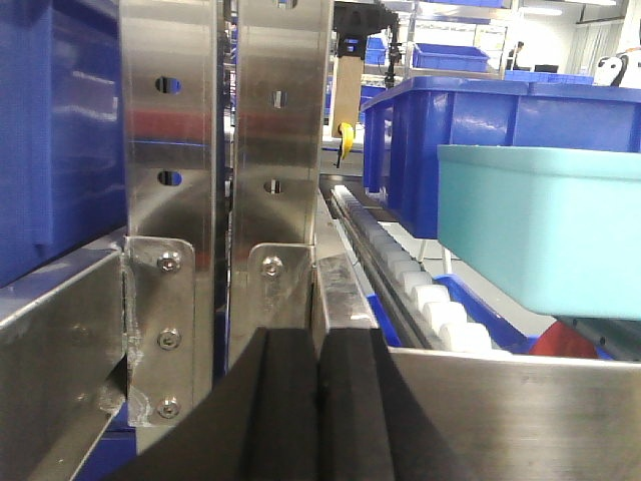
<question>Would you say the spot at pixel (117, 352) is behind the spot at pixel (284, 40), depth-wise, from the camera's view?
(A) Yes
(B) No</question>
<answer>(A) Yes</answer>
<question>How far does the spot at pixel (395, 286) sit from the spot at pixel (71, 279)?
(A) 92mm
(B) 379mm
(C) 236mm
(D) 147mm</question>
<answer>(C) 236mm</answer>
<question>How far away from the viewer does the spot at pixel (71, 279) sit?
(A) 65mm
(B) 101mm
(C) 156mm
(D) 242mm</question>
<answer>(D) 242mm</answer>
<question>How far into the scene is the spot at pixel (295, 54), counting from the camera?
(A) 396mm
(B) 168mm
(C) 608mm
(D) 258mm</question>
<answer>(D) 258mm</answer>
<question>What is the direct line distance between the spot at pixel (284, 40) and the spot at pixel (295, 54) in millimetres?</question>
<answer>9mm</answer>
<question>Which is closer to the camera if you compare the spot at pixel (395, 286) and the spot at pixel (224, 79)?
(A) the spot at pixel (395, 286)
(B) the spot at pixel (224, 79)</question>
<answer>(B) the spot at pixel (224, 79)</answer>
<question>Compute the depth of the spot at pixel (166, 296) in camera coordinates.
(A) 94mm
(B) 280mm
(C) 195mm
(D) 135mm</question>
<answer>(B) 280mm</answer>
